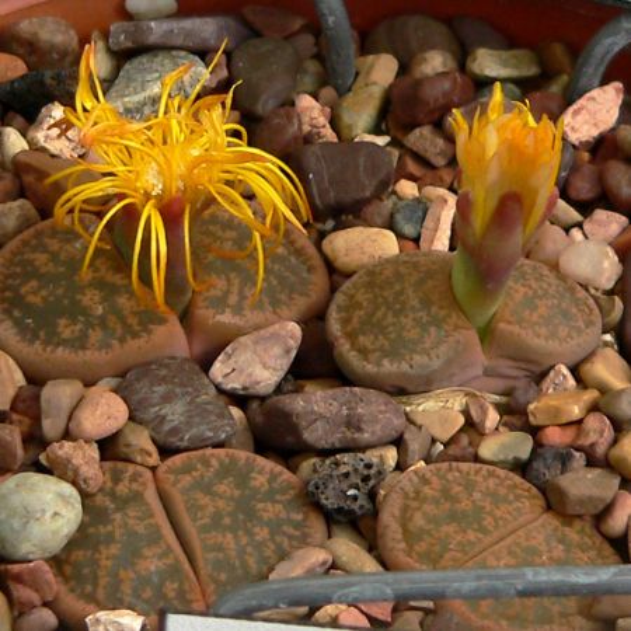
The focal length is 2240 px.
The camera is separated from the speckled pebble located at (x=591, y=264) by 26.1 centimeters.
The yellow flower located at (x=174, y=173) appears at a camera distance of 23.7 centimeters.
The distance between the lens and the small pebble located at (x=358, y=247) is 26.0 centimeters.
